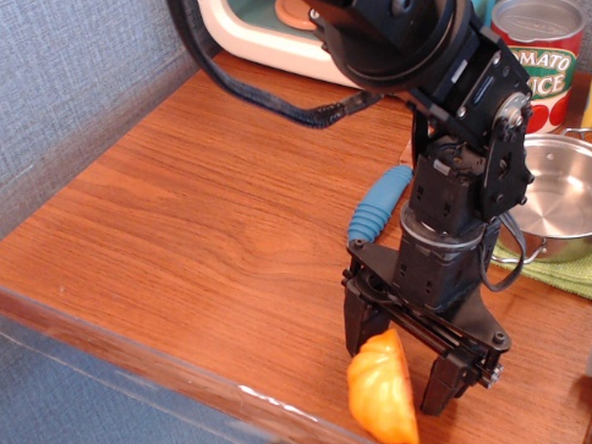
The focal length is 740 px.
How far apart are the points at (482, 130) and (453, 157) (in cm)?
3.8
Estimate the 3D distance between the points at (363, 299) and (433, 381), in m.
0.056
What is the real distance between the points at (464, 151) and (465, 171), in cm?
1.7
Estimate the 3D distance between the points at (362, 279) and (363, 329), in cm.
3.4
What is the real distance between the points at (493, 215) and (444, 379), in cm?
9.0
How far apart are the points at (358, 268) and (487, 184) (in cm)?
10.9
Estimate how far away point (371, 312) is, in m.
0.414
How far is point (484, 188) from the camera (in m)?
0.313
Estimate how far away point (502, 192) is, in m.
0.325
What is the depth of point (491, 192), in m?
0.316
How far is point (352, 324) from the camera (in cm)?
40.7
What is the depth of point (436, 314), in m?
0.363
